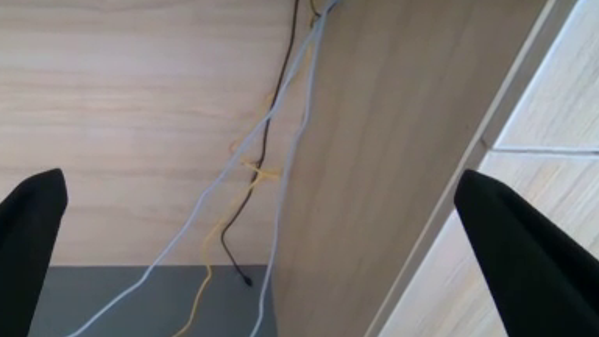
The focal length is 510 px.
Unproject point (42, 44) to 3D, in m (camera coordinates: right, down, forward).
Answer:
(-0.411, -0.200, 0.817)

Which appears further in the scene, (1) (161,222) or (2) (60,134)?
(1) (161,222)

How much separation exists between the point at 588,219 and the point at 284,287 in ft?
2.266

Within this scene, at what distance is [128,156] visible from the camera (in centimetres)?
99.2

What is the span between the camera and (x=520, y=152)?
1.411ft

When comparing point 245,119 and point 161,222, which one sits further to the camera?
point 161,222

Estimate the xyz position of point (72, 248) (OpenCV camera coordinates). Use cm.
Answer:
(-51.9, 18.5, 114.6)

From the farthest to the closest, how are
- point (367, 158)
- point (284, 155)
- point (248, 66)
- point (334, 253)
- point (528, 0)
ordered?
point (284, 155)
point (248, 66)
point (334, 253)
point (367, 158)
point (528, 0)

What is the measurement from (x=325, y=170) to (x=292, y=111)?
0.569 feet

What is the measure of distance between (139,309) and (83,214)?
249 millimetres

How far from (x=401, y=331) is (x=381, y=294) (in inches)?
1.86

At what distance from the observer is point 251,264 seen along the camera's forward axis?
1.262 meters

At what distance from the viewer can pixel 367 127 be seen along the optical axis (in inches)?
26.55

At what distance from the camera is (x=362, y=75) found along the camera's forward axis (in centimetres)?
69.8

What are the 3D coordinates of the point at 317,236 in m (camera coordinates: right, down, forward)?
(0.029, 0.113, 0.868)

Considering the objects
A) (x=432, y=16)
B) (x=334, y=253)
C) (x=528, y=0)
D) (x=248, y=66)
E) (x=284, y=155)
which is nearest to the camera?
(x=528, y=0)

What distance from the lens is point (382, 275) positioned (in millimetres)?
611

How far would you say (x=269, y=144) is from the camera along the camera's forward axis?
1.012 meters

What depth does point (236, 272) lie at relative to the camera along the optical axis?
1.234 metres

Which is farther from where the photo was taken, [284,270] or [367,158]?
[284,270]

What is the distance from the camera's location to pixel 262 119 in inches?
38.21

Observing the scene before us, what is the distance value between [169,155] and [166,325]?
15.46 inches

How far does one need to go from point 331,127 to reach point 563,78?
1.475 ft
